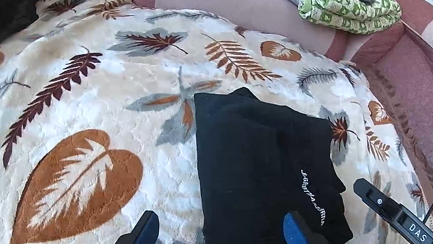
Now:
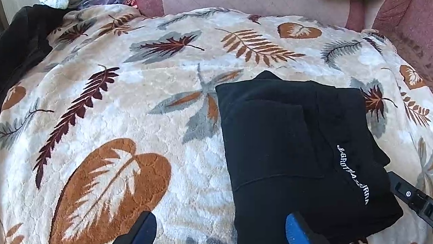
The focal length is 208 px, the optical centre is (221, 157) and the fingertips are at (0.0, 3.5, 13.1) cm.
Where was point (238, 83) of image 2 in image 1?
[219, 95]
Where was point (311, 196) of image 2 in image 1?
[274, 212]
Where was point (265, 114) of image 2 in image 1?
[243, 131]
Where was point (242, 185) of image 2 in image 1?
[213, 194]
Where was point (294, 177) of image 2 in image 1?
[261, 193]
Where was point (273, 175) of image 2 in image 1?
[243, 188]
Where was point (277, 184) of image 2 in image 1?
[246, 197]
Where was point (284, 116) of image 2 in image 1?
[259, 136]
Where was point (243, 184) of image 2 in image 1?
[214, 193]
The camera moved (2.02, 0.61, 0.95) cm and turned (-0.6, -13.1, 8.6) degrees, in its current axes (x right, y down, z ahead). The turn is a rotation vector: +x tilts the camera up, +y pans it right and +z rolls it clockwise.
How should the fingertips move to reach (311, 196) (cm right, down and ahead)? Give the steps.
In image 1: (274, 212)
Lens distortion: too large to triangulate
Estimated depth ≈ 14.1 cm
Right of the camera ≈ 6.6 cm
Down from the camera ≈ 2.8 cm
Offset = (right, down, depth) − fingertips = (6.6, 2.8, 14.1) − (0.0, 3.5, 13.1) = (6.6, -0.7, 1.0) cm
Would the fingertips close on that exact spot? no
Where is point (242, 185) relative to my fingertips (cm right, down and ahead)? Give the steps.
In image 1: (213, 194)
Lens distortion: small
Without the rotation = (213, 194) rotated by (0.6, 13.1, -8.6) degrees = (266, 190)
Parallax in x = 266 − 242 = 24 px
Pixels from centre = 266 − 221 = 45 px
Depth = (focal length × move right − pixels from centre × move ahead) ÷ parallax = (208 × 2.02 − 45 × 0.95) ÷ 24 = (420.16 − 42.75) ÷ 24 = 377.41 ÷ 24 = 15.7 cm
Right of the camera = (x − centre x) × depth ÷ focal length = (242 − 221) × 15.7 ÷ 208 = 1.6 cm
Down from the camera = (y − centre y) × depth ÷ focal length = (185 − 157) × 15.7 ÷ 208 = 2.1 cm
Offset = (right, down, depth) − fingertips = (1.6, 2.1, 15.7) − (0.0, 3.5, 13.1) = (1.6, -1.4, 2.6) cm
Would the fingertips close on that exact spot? no
